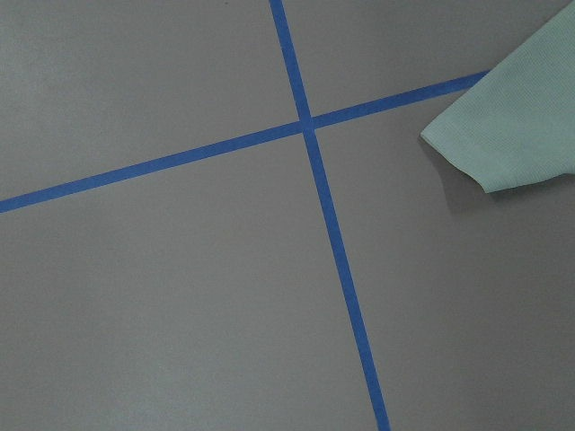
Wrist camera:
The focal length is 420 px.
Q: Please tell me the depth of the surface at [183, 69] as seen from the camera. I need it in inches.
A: 13.6 in.
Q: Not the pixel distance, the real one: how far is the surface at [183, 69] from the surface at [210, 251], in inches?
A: 6.0 in.
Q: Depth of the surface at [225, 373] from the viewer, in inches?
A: 13.9 in.
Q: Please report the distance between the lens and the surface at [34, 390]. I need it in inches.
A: 14.2 in.
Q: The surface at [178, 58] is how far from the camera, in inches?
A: 13.6 in.
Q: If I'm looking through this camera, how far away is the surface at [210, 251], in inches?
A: 13.7 in.
